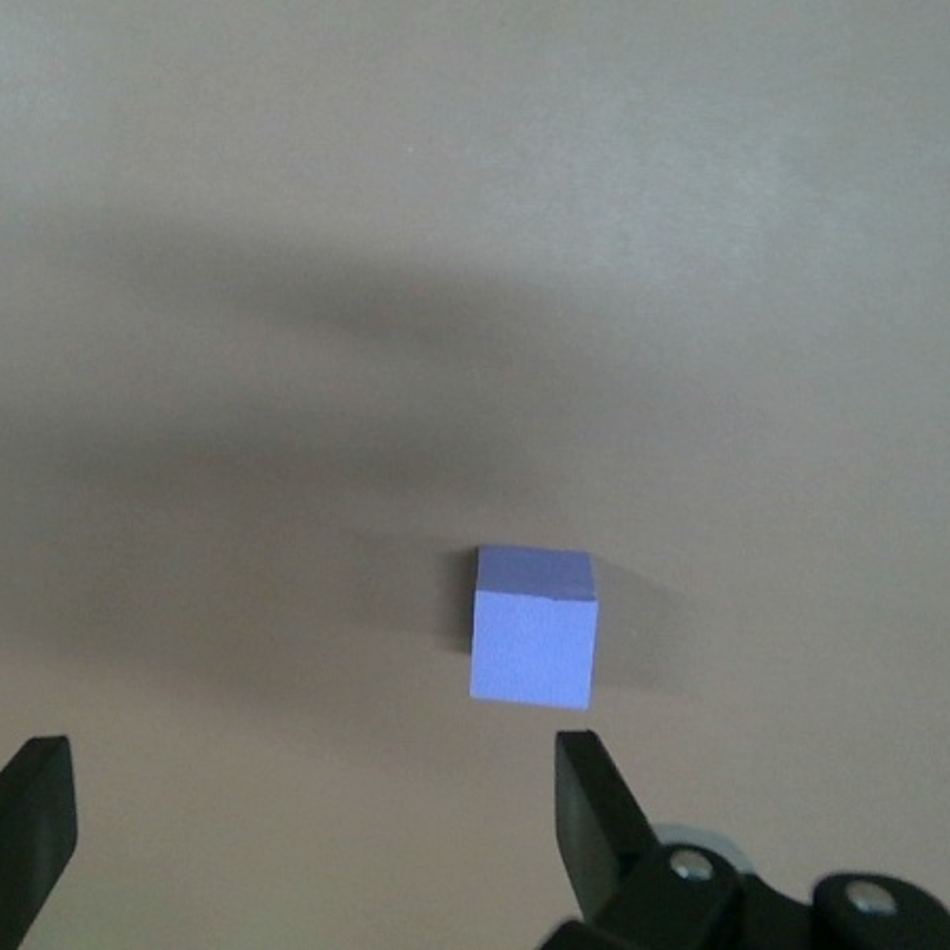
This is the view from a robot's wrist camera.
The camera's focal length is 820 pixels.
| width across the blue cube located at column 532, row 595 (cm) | 5.8 |
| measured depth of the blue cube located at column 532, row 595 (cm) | 40.1 |
